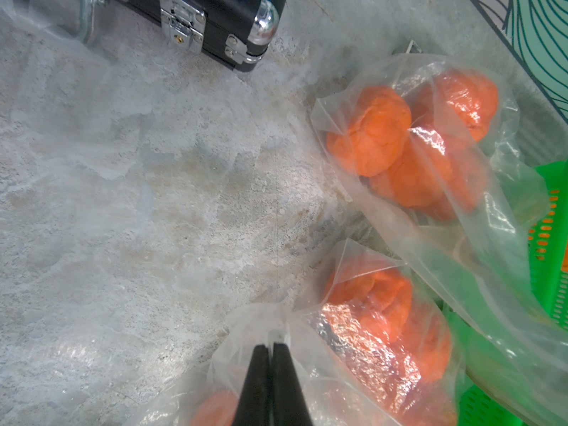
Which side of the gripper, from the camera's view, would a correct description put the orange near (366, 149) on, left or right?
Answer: right
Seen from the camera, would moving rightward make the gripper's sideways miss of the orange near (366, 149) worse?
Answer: no
